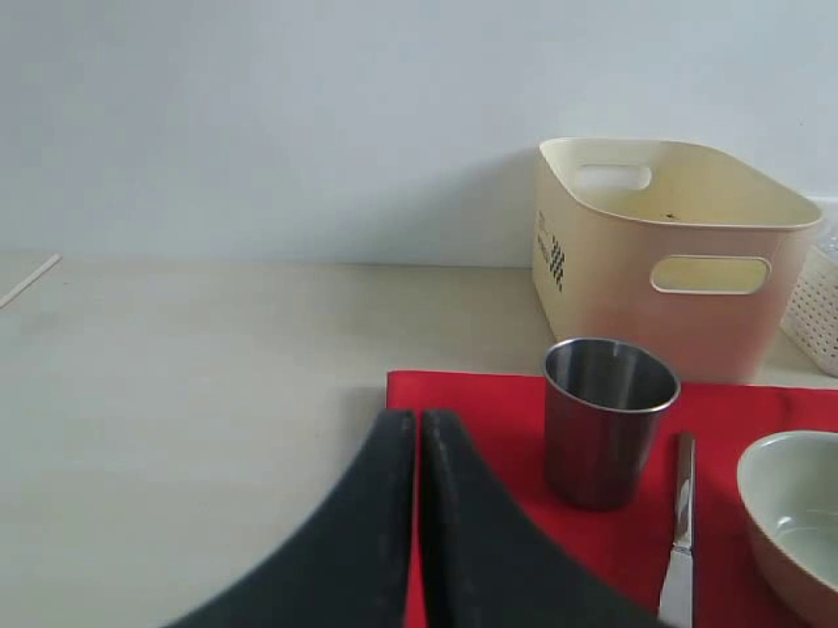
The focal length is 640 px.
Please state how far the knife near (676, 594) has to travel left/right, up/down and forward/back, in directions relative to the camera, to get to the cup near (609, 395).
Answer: 0.2 in left, 3.3 in up and 3.7 in forward.
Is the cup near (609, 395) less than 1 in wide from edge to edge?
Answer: No.
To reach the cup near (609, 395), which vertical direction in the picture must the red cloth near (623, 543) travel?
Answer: Up.
